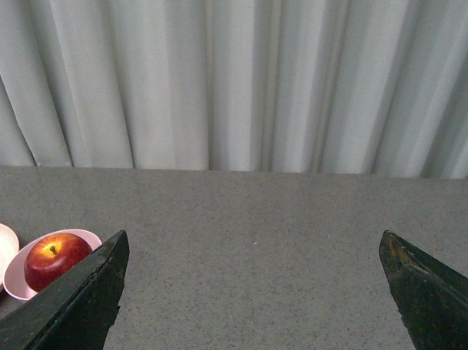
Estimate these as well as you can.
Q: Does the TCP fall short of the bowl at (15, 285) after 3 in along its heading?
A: Yes.
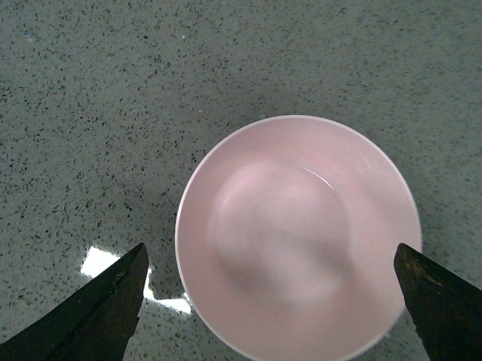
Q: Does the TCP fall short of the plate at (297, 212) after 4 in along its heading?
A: No.
